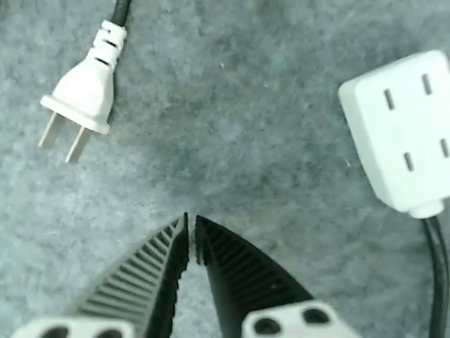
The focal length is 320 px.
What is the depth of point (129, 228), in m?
0.124
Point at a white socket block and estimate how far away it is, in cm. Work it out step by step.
Pixel: (404, 148)
Endpoints: (388, 64), (438, 213)
Span in pixels = √((438 - 388)² + (213 - 64)²) = 157 px
Actual span ≈ 5.1 cm
Distance = focal length × actual span / span in pixels = 320 × 5.1 / 157 = 10.4 cm
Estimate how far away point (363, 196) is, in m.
0.118
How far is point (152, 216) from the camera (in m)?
0.122
